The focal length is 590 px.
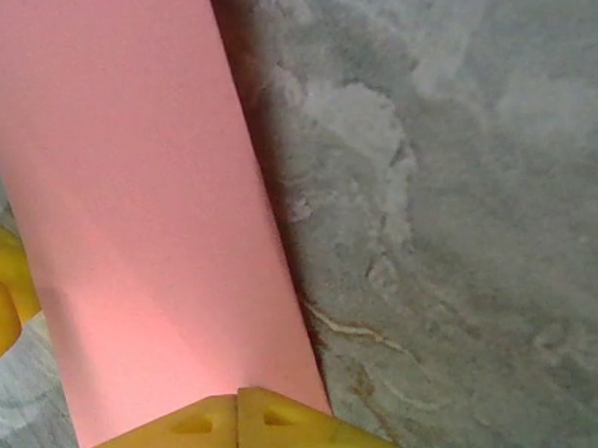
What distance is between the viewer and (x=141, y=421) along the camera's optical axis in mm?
128

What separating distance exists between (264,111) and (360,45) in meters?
0.017

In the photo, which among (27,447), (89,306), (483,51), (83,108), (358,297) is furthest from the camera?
(27,447)

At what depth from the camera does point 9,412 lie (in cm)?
26.4

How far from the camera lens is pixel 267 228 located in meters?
0.075

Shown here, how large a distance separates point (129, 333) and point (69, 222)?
2.5 cm

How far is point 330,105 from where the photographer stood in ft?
0.204

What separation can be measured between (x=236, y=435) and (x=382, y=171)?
0.132ft

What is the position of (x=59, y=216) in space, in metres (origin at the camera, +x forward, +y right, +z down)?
(0.118, -0.050, -0.002)

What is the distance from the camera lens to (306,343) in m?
0.079

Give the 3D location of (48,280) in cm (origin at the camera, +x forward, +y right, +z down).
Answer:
(13.7, -6.1, 1.4)

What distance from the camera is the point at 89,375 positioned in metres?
0.141

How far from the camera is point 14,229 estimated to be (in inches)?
6.31

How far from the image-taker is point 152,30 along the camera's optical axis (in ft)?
0.243

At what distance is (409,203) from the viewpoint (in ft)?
0.196

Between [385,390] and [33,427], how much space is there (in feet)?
0.694

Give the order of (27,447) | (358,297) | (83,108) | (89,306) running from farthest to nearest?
(27,447), (89,306), (83,108), (358,297)

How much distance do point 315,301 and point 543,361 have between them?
2.8 centimetres

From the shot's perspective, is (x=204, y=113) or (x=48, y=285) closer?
(x=204, y=113)

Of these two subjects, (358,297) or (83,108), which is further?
(83,108)

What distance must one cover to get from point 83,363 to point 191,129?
3.51 inches

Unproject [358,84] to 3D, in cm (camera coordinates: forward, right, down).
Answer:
(5.9, 0.6, -1.4)

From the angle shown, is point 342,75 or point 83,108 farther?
point 83,108
